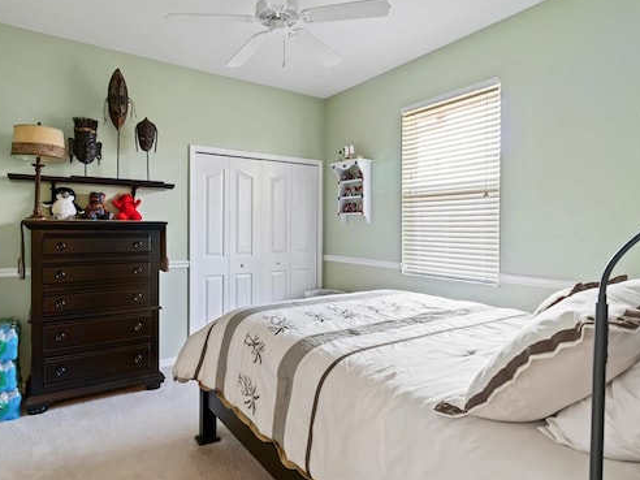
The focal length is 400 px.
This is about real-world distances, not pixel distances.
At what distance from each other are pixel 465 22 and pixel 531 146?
1.00m

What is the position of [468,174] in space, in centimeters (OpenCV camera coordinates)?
(113, -50, 316)

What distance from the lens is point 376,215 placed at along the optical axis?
12.8ft

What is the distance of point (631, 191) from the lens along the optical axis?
7.74ft

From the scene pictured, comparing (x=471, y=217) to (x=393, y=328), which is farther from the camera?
(x=471, y=217)

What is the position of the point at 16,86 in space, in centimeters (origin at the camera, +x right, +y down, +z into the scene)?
(-225, -114, 272)

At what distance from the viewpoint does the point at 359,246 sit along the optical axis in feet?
13.5

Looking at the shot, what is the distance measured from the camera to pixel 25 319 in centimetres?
277

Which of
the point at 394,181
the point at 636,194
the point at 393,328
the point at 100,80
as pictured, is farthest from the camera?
the point at 394,181

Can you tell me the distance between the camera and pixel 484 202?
10.1 ft

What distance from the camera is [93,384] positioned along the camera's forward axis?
267 cm

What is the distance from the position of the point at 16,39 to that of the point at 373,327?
10.6 ft

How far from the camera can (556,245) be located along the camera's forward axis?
267cm

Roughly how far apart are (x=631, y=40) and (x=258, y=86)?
2.89 meters

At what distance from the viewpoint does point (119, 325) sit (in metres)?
2.78

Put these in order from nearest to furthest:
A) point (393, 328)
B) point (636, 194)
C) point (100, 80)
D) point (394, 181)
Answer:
point (393, 328)
point (636, 194)
point (100, 80)
point (394, 181)

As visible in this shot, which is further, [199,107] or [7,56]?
[199,107]

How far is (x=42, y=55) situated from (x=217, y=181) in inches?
65.8

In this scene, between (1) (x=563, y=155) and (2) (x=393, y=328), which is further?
(1) (x=563, y=155)

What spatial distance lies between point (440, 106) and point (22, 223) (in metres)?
3.22

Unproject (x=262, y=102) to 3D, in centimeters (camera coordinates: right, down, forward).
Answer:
(-60, -141, 401)

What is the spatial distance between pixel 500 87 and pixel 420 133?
710 millimetres

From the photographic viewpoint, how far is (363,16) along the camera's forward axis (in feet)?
7.14
